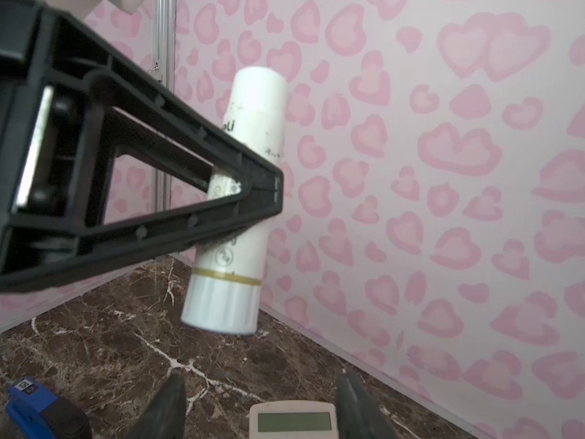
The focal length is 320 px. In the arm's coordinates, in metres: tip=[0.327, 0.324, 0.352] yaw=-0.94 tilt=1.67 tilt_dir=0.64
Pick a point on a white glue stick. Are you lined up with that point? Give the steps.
White glue stick: at (231, 257)
Going straight down, the gripper lands: below the picture
Gap right in the picture ≈ -0.010 m
Gap up in the picture ≈ 0.018 m
Picture right, in the arm's axes = (cos(yaw), sin(yaw)) = (cos(-0.94), sin(-0.94)) = (0.590, -0.808)
Picture up, in the arm's axes = (-sin(yaw), cos(yaw)) = (0.808, 0.590)
Move = gap right × picture right + gap up × picture up = -0.010 × (0.590, -0.808) + 0.018 × (0.808, 0.590) = (0.009, 0.019) m
Target = tip + move = (0.327, 0.324) + (0.009, 0.019) = (0.336, 0.343) m
Distance to move = √(0.009² + 0.019²) = 0.021 m
Lined up (within 0.02 m)? 0.021 ≥ 0.02, so no
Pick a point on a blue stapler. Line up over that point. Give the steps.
Blue stapler: at (47, 420)
Going straight down, the gripper lands: below the picture
Gap right in the picture ≈ -0.209 m
Gap up in the picture ≈ 0.181 m
Picture right, in the arm's axes = (cos(yaw), sin(yaw)) = (cos(-0.94), sin(-0.94)) = (0.590, -0.808)
Picture up, in the arm's axes = (-sin(yaw), cos(yaw)) = (0.808, 0.590)
Move = gap right × picture right + gap up × picture up = -0.209 × (0.590, -0.808) + 0.181 × (0.808, 0.590) = (0.023, 0.276) m
Target = tip + move = (0.327, 0.324) + (0.023, 0.276) = (0.350, 0.600) m
Distance to move = √(0.023² + 0.276²) = 0.277 m
Lined up to begin with (within 0.02 m)? 0.277 ≥ 0.02, so no
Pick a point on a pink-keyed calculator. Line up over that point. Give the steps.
Pink-keyed calculator: at (292, 433)
Going straight down, the gripper lands: below the picture
Gap right in the picture ≈ 0.078 m
Gap up in the picture ≈ 0.202 m
Picture right, in the arm's axes = (cos(yaw), sin(yaw)) = (cos(-0.94), sin(-0.94)) = (0.590, -0.808)
Picture up, in the arm's axes = (-sin(yaw), cos(yaw)) = (0.808, 0.590)
Move = gap right × picture right + gap up × picture up = 0.078 × (0.590, -0.808) + 0.202 × (0.808, 0.590) = (0.209, 0.056) m
Target = tip + move = (0.327, 0.324) + (0.209, 0.056) = (0.536, 0.380) m
Distance to move = √(0.209² + 0.056²) = 0.216 m
Lined up to begin with (within 0.02 m)? 0.216 ≥ 0.02, so no
